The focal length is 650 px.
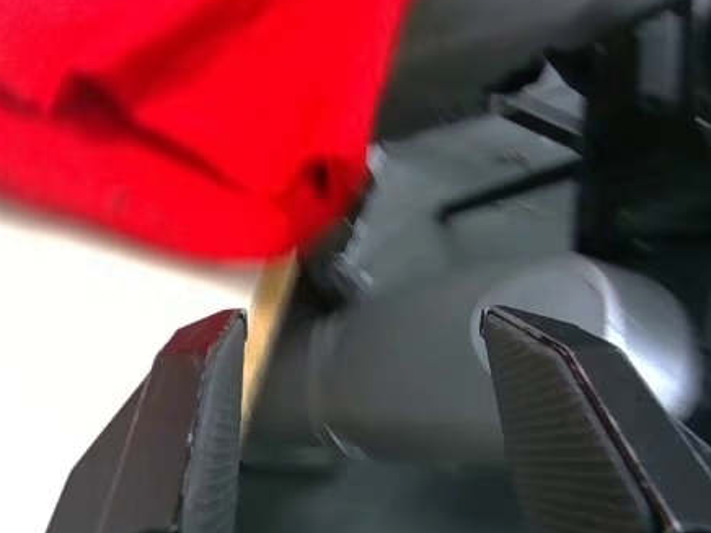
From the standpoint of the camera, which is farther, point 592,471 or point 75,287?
point 75,287

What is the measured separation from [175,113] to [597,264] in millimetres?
220

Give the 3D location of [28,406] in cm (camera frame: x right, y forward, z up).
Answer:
(-6.8, 12.8, -2.9)

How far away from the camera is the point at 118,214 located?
0.143 metres

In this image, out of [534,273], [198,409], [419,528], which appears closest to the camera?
[198,409]

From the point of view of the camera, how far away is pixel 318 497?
832 mm

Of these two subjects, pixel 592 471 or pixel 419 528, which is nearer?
pixel 592 471

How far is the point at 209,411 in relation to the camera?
0.069 meters

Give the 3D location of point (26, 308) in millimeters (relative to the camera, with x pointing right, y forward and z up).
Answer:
(-71, 133, -9)

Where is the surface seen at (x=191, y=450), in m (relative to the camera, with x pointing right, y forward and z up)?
(-0.016, 0.062, -0.018)

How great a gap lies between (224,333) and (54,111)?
0.087 metres

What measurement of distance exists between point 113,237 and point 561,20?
266 mm

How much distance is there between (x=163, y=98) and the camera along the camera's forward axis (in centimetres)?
15.3

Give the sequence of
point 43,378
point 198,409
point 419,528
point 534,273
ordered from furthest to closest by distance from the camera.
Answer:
point 419,528
point 534,273
point 43,378
point 198,409

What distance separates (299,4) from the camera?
178mm

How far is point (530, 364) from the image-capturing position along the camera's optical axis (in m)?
0.085

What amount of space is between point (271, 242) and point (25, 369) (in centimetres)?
6.3

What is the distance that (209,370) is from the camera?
7.3cm

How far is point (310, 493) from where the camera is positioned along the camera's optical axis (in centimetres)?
83.1

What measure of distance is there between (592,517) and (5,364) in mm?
116

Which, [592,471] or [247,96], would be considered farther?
[247,96]

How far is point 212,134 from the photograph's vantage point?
154 mm
